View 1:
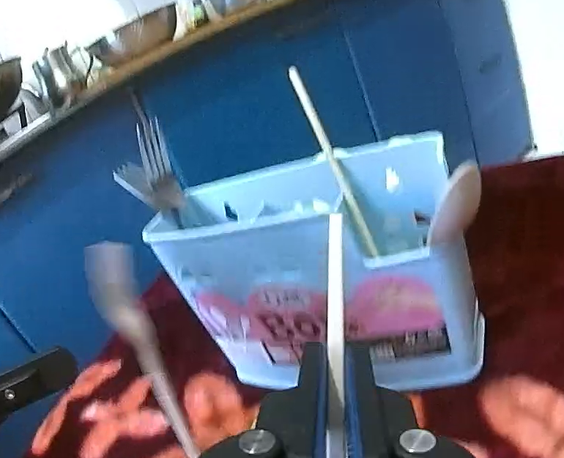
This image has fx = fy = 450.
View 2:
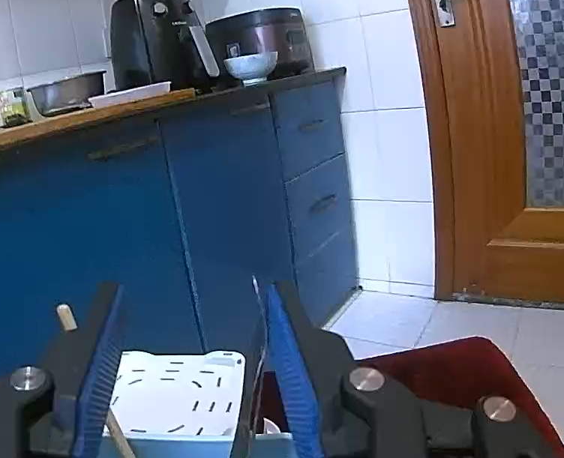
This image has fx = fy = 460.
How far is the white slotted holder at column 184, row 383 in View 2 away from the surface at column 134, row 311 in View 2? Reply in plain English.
59.0 centimetres
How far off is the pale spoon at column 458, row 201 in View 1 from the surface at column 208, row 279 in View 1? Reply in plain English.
It's about 16.1 centimetres.
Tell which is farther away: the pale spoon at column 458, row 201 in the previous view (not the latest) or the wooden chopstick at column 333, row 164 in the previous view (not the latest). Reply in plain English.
The wooden chopstick lies farther out.
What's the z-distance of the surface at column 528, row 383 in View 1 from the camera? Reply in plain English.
Depth: 23.1 centimetres.
